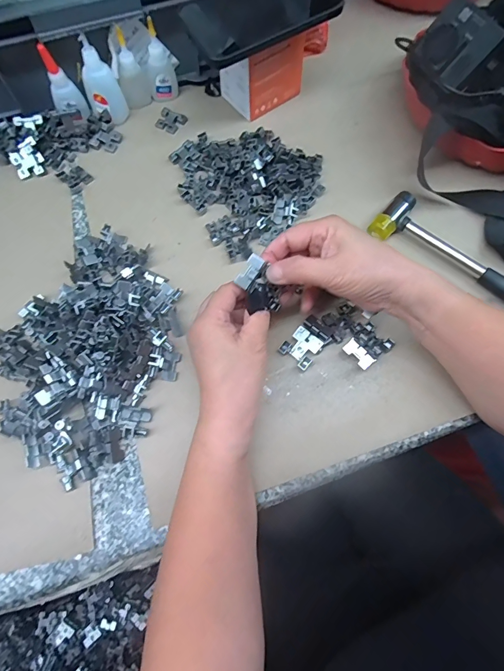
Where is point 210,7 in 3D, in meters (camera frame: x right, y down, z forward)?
(-0.046, -0.364, 0.418)

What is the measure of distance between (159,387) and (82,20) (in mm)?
386

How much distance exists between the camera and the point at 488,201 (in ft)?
1.339

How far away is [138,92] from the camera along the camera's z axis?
0.475m

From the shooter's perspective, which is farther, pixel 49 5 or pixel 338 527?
pixel 338 527

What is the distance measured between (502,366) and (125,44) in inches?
20.19

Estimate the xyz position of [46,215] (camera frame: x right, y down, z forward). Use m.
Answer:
(-0.233, -0.136, 0.425)

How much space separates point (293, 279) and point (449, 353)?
14.4 cm

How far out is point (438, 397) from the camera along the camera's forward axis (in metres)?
0.344

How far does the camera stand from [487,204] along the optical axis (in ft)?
1.345

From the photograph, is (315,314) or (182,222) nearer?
(315,314)

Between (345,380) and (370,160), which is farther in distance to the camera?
(370,160)

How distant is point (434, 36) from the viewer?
430 mm

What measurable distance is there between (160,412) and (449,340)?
25.2 centimetres

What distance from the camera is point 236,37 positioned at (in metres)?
0.447

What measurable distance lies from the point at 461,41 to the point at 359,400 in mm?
421

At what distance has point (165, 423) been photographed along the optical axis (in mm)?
336

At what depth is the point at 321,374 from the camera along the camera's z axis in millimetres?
352

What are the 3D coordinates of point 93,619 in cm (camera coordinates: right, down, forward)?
(-29.3, 52.7, 69.8)

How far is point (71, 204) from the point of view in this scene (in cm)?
42.9

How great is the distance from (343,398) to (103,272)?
0.887 feet

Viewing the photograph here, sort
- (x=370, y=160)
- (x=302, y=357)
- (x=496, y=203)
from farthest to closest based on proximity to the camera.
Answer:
(x=370, y=160) > (x=496, y=203) > (x=302, y=357)

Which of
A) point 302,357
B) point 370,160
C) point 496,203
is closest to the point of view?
point 302,357
